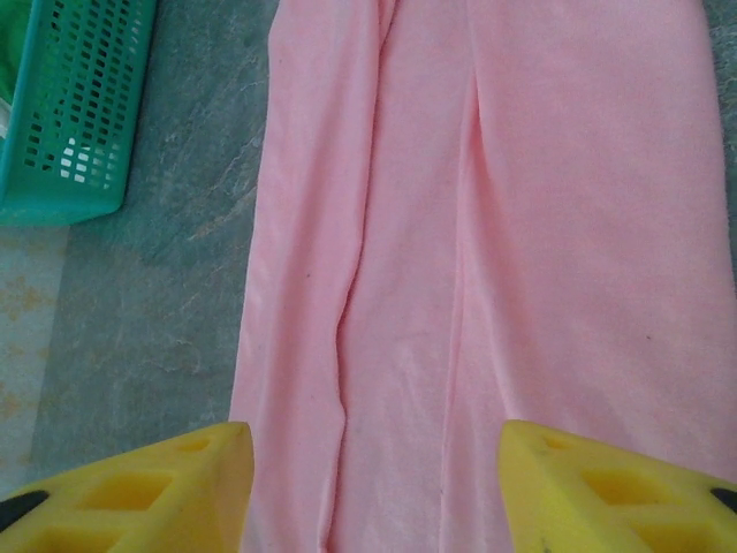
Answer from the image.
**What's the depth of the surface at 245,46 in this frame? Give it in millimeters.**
336 mm

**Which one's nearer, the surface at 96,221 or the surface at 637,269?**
The surface at 637,269

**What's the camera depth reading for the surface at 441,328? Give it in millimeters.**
181 mm

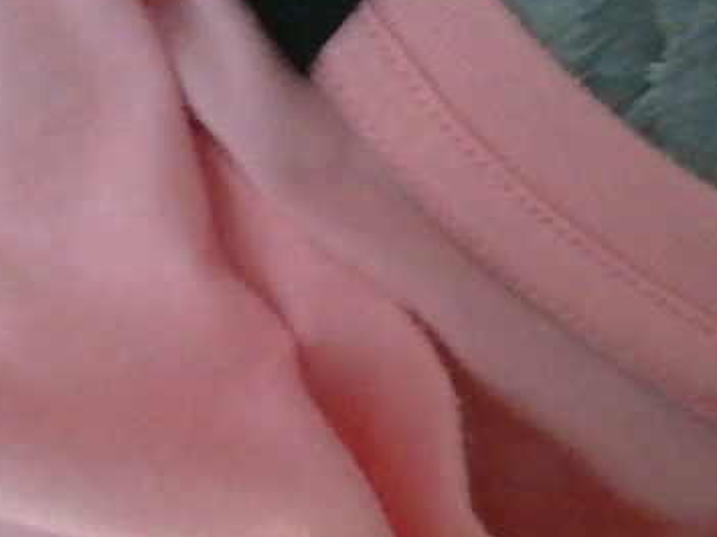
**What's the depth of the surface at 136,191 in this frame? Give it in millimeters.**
103 mm

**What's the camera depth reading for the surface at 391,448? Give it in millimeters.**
95 mm

